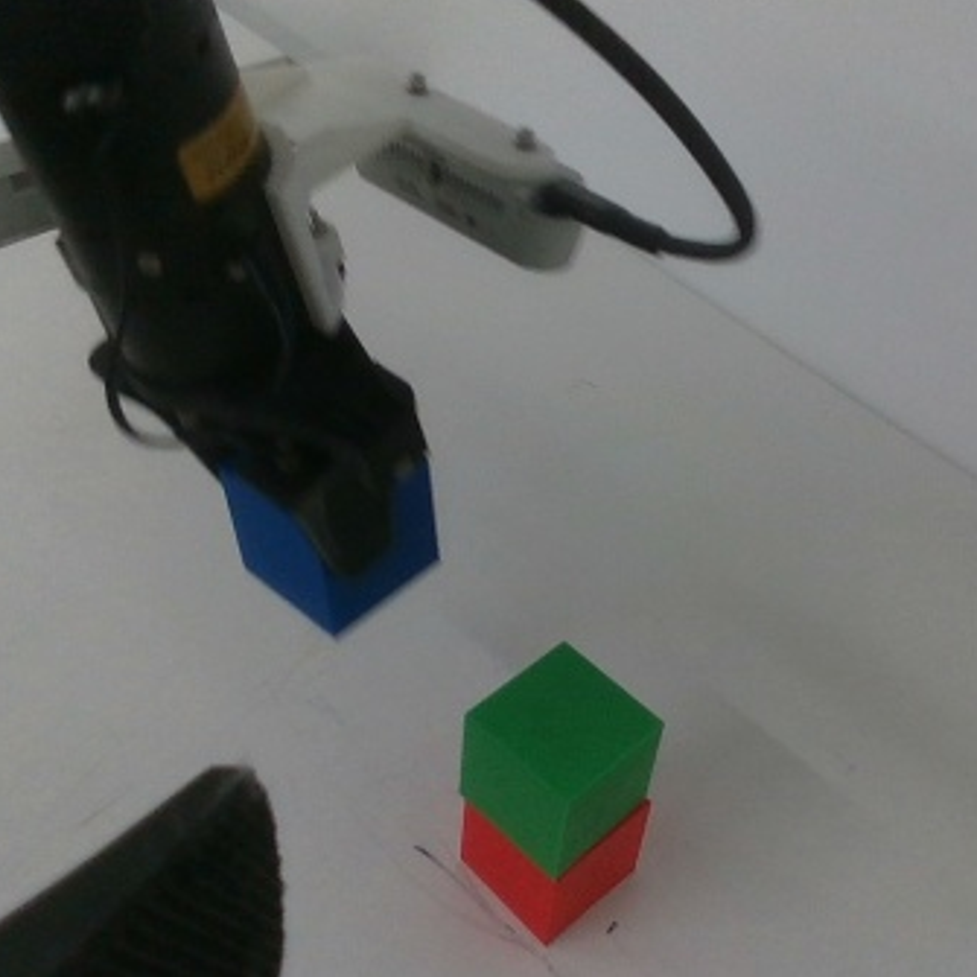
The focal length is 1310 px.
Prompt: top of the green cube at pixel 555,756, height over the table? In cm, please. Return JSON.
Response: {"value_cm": 10.9}

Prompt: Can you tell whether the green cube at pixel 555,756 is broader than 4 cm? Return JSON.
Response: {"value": true}

